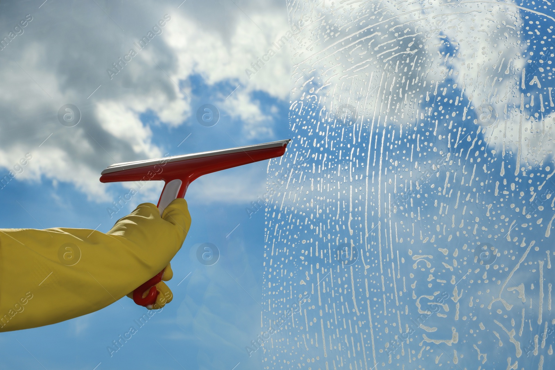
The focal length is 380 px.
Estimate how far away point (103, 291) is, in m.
0.298
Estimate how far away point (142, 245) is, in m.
0.326
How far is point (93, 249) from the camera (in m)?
0.291
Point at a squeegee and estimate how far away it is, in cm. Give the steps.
Position in the image: (182, 181)
Endpoints: (134, 291), (288, 141)
Apparent size = sqrt((288 - 134)^2 + (291 - 141)^2) = 215 px
True size ≈ 27.0 cm
Depth = focal length * true size / apparent size = 380 * 27.0 / 215 = 47.7 cm
